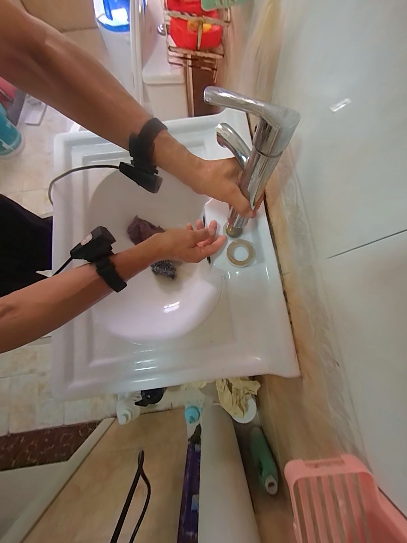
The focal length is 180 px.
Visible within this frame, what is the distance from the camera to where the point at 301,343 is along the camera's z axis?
30.9 centimetres

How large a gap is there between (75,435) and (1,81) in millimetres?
2377

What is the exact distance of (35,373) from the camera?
1049mm

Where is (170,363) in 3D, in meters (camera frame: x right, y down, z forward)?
(-0.067, 0.186, 0.369)

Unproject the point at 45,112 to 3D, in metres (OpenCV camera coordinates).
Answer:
(-1.227, -1.231, 1.407)

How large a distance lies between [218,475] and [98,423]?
36.54 inches

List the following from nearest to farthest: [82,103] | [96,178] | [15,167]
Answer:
[82,103], [96,178], [15,167]

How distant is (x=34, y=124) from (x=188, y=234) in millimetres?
2000

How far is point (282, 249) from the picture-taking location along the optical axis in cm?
33.4

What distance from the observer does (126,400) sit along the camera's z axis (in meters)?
0.912

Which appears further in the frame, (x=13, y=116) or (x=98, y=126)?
(x=13, y=116)

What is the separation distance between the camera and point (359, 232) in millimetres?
172

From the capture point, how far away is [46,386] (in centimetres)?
109.1

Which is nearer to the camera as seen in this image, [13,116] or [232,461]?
[232,461]

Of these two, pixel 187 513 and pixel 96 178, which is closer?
pixel 96 178

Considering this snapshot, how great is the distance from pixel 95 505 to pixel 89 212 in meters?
0.888

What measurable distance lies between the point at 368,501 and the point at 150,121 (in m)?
0.529

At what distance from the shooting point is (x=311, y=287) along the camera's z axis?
0.262 meters

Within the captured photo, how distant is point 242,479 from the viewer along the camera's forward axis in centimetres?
48.5

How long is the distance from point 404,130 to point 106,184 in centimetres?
53.5

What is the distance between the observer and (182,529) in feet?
1.543

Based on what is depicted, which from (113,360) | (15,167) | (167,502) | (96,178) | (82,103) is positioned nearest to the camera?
(82,103)

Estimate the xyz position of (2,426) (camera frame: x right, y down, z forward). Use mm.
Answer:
(-1173, 903, 1060)
